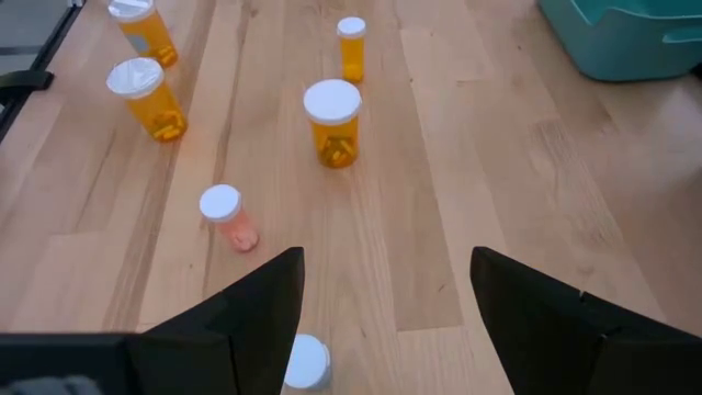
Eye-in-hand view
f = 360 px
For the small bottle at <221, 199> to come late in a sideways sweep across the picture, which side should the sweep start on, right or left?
right
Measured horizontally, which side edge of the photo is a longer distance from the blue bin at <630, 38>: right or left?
left
